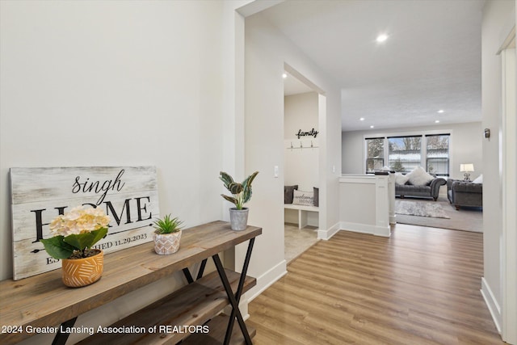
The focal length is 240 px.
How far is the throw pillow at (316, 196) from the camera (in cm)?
422.3
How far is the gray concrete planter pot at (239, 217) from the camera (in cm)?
152.0
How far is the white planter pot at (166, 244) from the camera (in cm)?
110.2
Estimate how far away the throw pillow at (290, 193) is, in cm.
457.8
